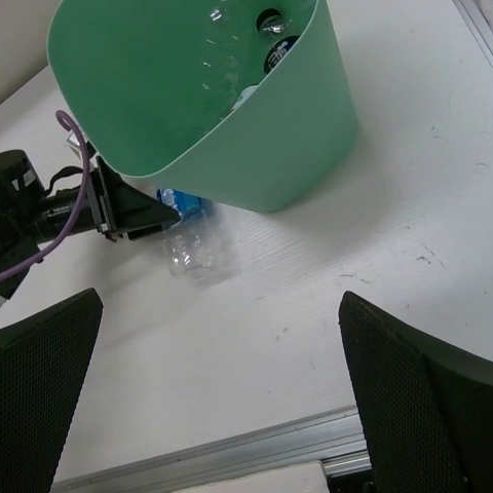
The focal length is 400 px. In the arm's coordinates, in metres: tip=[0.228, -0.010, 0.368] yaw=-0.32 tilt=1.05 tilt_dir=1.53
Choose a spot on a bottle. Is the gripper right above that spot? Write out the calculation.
Bottle: at (190, 256)
Going straight down, the gripper lands at: (362, 293)
Gap right in the image: about -0.235 m
Gap up in the image: about 0.051 m
Image right, in the arm's axes = (cos(yaw), sin(yaw)) = (cos(-0.32), sin(-0.32)) = (0.949, -0.315)
Image up, in the arm's axes = (-sin(yaw), cos(yaw)) = (0.315, 0.949)
Move = gap right * image right + gap up * image up = -0.235 * (0.949, -0.315) + 0.051 * (0.315, 0.949) = (-0.207, 0.122) m
Target = tip + move = (0.228, -0.010) + (-0.207, 0.122) = (0.021, 0.112) m
Distance to move = sqrt((-0.207)^2 + 0.122^2) = 0.240 m
Lined up (within 0.02 m)? 0.240 >= 0.02, so no
